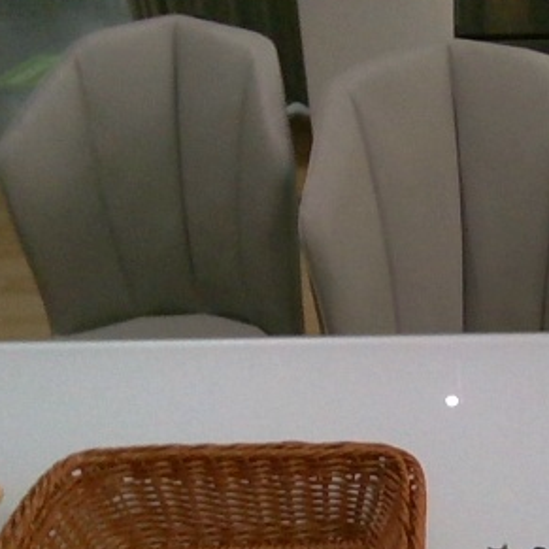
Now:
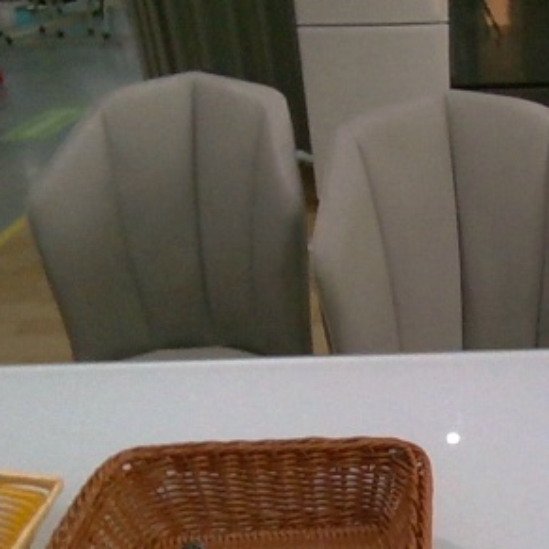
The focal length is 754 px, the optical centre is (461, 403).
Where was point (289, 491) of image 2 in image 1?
[263, 502]
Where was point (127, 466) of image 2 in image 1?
[77, 473]
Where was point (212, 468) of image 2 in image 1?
[175, 475]
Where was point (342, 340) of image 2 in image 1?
[333, 312]
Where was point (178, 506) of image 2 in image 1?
[136, 517]
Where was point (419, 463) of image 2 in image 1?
[411, 475]
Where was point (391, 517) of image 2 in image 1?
[379, 535]
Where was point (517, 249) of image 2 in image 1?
[525, 218]
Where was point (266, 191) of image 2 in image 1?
[253, 149]
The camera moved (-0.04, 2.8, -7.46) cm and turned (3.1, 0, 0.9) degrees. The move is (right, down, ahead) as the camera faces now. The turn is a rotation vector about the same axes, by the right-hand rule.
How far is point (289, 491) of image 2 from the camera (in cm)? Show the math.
Same point in image 1: (263, 502)
Lens distortion: small
Without the rotation = (263, 502) rotated by (-3.1, 0, -0.9) degrees = (263, 547)
Parallax in y = 547 - 491 = 56 px
Pixels from centre = 547 - 403 = 144 px
Depth = (focal length * move down - pixels from centre * move ahead) / parallax = (754 * 2.8 - 144 * (-7.46)) / 56 = (2111.2 - (-1074.24)) / 56 = 3185.44 / 56 = 56.9 cm
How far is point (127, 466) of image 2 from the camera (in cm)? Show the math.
Same point in image 1: (77, 473)
Lens distortion: small
Without the rotation = (77, 473) rotated by (-3.1, 0, -0.9) degrees = (76, 520)
Parallax in y = 520 - 466 = 54 px
Pixels from centre = 520 - 403 = 117 px
Depth = (focal length * move down - pixels from centre * move ahead) / parallax = (754 * 2.8 - 117 * (-7.46)) / 54 = (2111.2 - (-872.82)) / 54 = 2984.02 / 54 = 55.3 cm
